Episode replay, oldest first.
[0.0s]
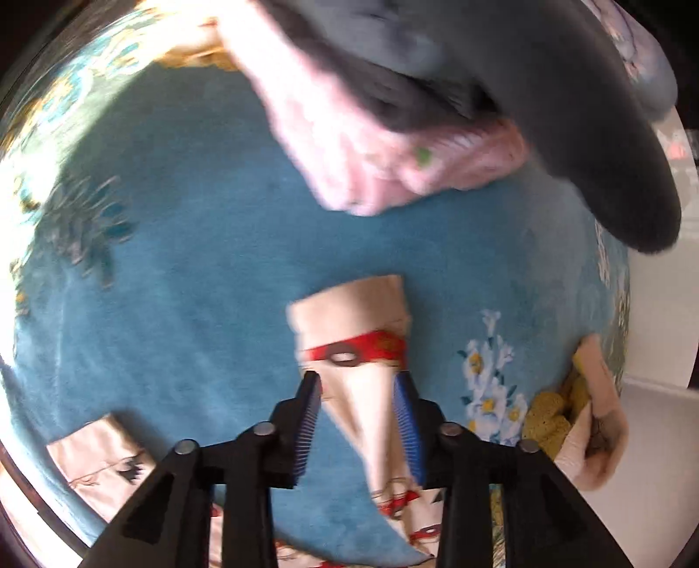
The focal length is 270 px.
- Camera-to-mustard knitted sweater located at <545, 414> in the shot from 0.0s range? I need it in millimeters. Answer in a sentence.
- The camera is 302 mm from the mustard knitted sweater located at <545, 414> in the shot from 0.0s.
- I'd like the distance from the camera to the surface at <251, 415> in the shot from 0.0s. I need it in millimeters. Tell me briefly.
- Looks like 162 mm.
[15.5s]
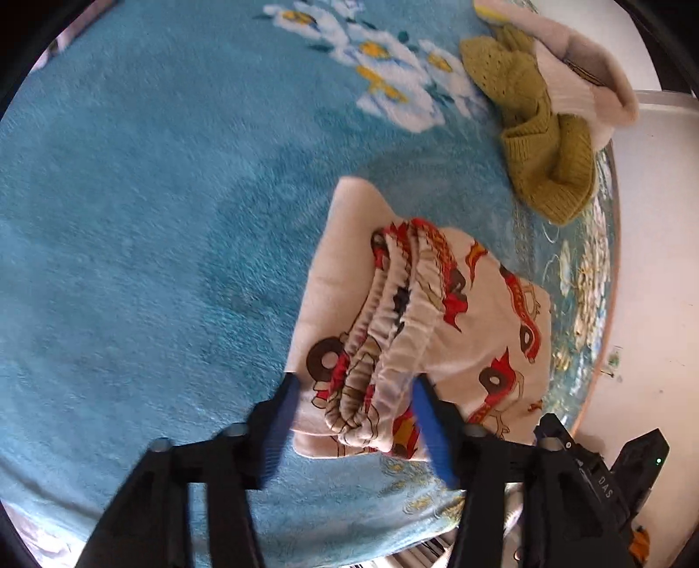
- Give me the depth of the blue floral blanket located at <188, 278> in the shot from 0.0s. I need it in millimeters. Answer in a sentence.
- The camera is 138 mm from the blue floral blanket located at <188, 278> in the shot from 0.0s.
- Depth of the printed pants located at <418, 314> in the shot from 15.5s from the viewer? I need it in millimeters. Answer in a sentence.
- The printed pants located at <418, 314> in the shot from 15.5s sits about 118 mm away.
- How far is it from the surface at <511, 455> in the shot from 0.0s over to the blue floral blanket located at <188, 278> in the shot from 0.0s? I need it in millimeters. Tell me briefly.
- Close to 174 mm.
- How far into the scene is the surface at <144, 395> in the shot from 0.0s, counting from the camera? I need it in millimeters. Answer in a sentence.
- That's 129 mm.
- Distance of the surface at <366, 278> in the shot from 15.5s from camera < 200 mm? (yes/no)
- Yes
